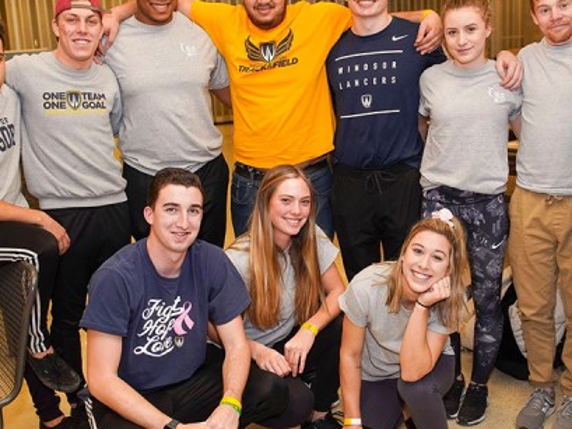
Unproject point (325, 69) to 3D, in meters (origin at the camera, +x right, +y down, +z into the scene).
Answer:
(0.16, -0.61, 3.25)

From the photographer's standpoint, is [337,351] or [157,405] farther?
[337,351]

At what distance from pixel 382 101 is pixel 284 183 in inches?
22.0

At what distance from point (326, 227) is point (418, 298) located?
0.84 metres

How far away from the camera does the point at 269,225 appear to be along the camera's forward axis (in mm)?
2892

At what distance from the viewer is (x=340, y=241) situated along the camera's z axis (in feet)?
10.8

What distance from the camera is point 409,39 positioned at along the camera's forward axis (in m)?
3.09

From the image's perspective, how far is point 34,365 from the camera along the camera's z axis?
2961mm

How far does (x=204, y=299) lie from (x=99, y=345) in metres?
0.38

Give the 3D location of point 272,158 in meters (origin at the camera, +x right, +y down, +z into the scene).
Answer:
(-0.06, -0.23, 3.22)

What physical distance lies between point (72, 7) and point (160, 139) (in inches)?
23.6

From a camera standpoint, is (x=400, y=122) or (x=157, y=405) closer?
(x=157, y=405)

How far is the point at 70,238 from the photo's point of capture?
304 centimetres

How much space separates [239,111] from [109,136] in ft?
1.81

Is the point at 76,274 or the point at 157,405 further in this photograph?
the point at 76,274

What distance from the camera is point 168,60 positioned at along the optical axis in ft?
10.5

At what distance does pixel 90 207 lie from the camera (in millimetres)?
3046

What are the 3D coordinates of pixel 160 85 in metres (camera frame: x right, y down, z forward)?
(-0.51, -0.52, 3.15)

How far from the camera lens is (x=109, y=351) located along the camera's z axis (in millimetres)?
2459

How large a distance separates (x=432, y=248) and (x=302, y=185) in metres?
0.54

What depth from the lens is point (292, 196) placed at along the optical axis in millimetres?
2824
